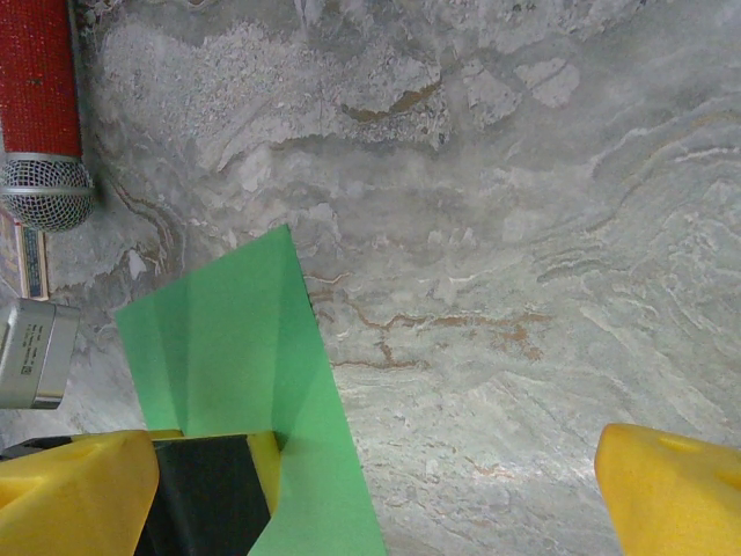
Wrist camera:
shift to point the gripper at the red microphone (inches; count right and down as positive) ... -7.4, -0.5
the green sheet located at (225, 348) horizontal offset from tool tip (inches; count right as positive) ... -3.0
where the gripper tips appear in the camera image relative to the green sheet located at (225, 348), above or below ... below
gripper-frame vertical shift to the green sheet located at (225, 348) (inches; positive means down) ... 2.4
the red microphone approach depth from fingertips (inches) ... 7.4
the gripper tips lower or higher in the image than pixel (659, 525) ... higher
